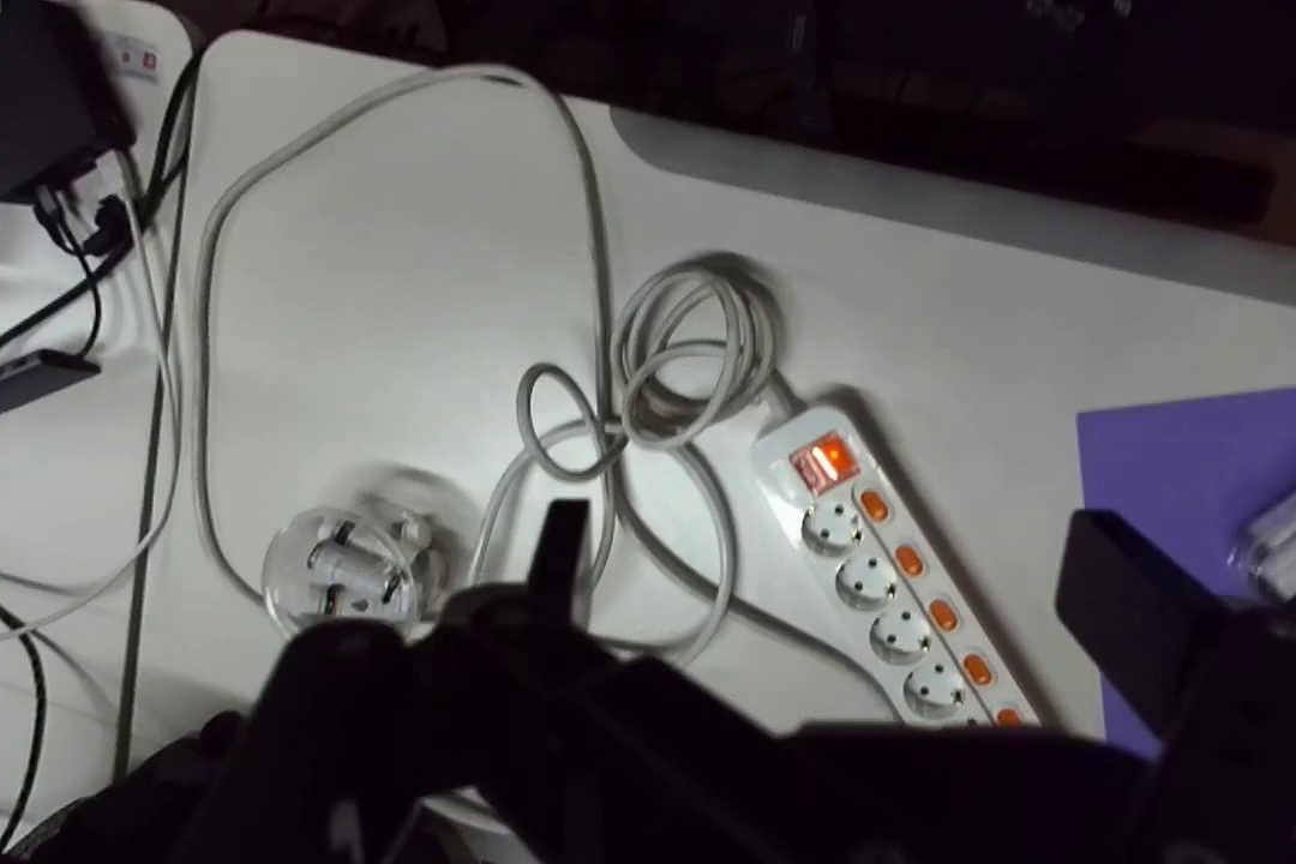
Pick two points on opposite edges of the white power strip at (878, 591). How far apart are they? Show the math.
True span ≈ 8.0 cm
Edge pixels: (834, 620), (938, 553)
Span in pixels = √((938 − 834)² + (620 − 553)²) = 124 px
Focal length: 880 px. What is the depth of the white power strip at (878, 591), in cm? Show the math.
Depth = focal length × true span / span in pixels = 880 × 8.0 / 124 = 56.8 cm
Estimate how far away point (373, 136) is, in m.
0.630
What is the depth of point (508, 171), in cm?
61.3
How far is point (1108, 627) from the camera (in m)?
0.145
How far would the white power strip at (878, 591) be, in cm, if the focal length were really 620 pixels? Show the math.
Depth = focal length × true span / span in pixels = 620 × 8.0 / 124 = 40.0 cm
